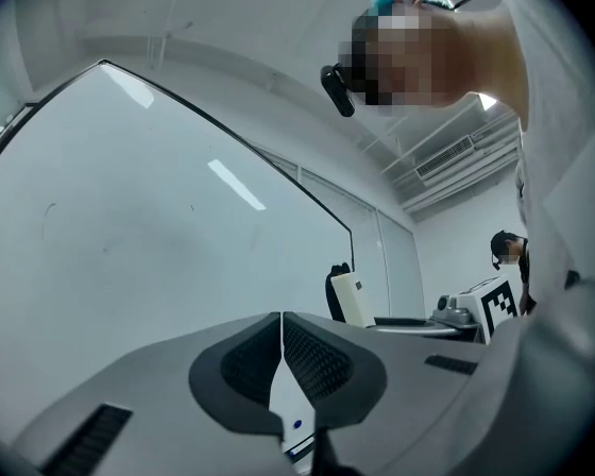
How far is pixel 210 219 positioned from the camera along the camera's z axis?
0.288m

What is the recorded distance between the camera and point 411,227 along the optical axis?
256.2 cm

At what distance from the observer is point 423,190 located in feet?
8.543

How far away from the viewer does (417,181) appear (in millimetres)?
2634

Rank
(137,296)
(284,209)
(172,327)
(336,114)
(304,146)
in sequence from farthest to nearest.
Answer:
(336,114) > (304,146) > (284,209) > (172,327) > (137,296)

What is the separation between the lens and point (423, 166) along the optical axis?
200.4 cm

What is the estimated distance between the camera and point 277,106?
1.514 meters

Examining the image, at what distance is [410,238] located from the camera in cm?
238.5

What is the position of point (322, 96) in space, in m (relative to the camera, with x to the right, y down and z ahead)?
(0.353, -1.777, 1.627)

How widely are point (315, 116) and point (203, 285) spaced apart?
95.35 inches

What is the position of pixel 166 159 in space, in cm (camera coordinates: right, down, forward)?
(-24.9, -15.2, 23.1)

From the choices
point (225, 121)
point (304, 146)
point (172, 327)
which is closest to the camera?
point (172, 327)

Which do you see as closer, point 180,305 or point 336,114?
point 180,305

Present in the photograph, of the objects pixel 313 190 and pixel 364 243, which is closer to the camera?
pixel 313 190

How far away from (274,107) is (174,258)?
6.397 ft

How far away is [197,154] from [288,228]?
309mm

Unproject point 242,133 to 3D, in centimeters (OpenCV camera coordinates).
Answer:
(-43.4, -86.6, 113.0)

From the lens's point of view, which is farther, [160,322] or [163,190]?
[163,190]

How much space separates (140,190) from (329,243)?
24.57 inches

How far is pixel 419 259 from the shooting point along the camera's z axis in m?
2.377

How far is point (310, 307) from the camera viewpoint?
467 millimetres

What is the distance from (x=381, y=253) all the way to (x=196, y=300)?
178.9cm

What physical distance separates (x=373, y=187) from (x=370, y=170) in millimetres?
345
